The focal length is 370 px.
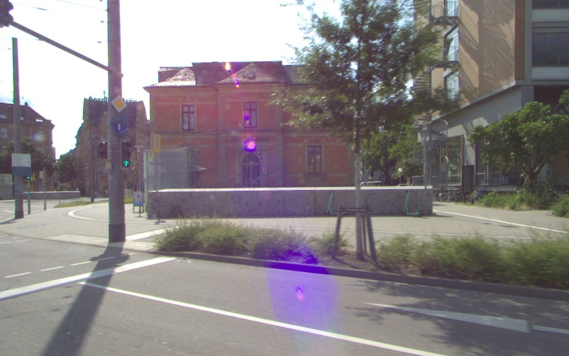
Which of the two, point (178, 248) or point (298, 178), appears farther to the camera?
point (298, 178)

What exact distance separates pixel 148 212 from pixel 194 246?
428 inches

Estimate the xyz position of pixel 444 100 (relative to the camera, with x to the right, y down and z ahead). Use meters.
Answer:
(2.91, -1.35, 7.00)

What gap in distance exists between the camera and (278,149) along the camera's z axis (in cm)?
3585

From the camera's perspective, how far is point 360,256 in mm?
8014

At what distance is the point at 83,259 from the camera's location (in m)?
8.77

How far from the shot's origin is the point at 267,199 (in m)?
18.8

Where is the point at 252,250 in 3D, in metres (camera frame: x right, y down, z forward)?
(-0.74, 1.59, 8.50)

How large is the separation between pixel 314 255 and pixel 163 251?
13.7 feet

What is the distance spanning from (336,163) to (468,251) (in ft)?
99.1

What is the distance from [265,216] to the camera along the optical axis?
61.0ft

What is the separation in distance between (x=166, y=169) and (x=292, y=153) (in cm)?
1325

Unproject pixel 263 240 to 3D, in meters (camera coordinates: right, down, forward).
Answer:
(-0.48, 1.38, 8.54)

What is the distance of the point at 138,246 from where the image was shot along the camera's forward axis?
1087 centimetres

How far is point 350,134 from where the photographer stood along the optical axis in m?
8.65

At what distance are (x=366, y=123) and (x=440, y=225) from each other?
26.8 ft

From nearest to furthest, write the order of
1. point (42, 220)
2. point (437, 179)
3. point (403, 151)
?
point (42, 220), point (437, 179), point (403, 151)

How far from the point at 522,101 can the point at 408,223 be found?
16046 mm

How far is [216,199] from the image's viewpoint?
19161mm

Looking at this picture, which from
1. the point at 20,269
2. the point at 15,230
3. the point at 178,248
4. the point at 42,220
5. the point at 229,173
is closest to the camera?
the point at 20,269

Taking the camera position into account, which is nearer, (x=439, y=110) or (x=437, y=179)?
(x=439, y=110)

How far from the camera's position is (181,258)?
906 centimetres
